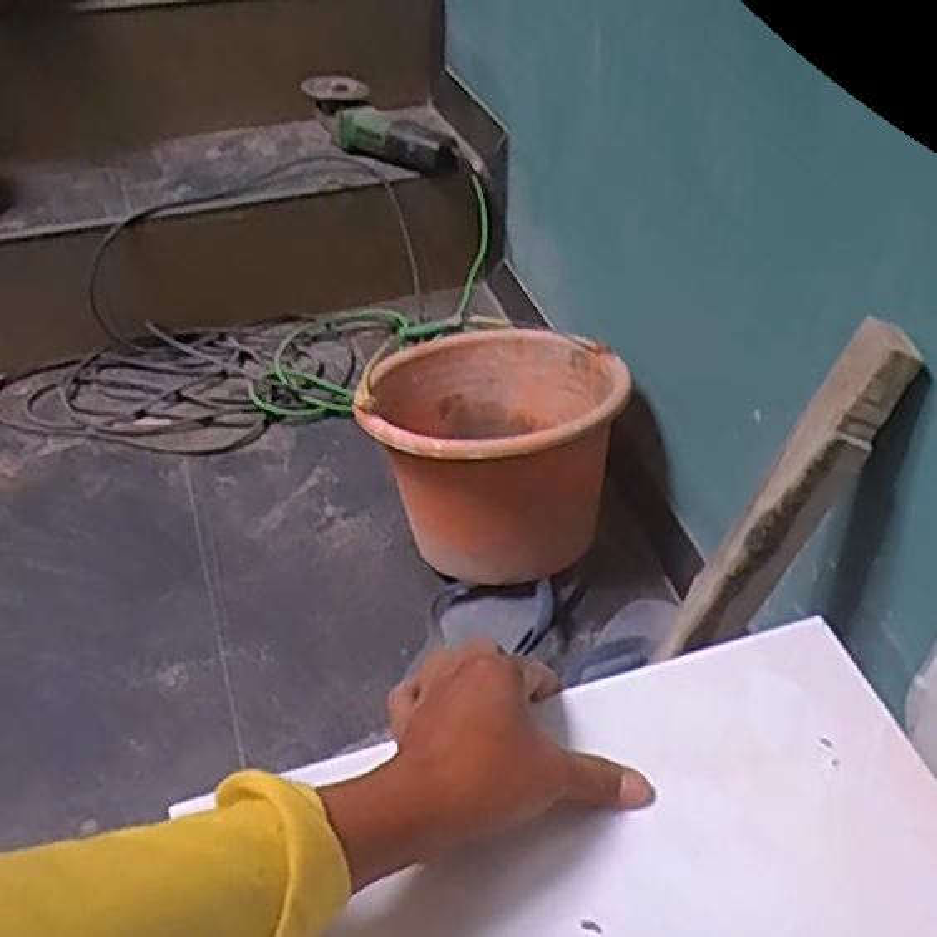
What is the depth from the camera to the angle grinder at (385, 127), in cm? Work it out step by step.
Edges: (301, 82), (451, 171)
True size parallel to the image plane: about 25.5 cm
Apparent size = sqrt((451 - 301)^2 + (171 - 82)^2) = 174 px
Focal length: about 980 px
Distance = focal length * true size / apparent size = 980 * 25.5 / 174 = 143.6 cm
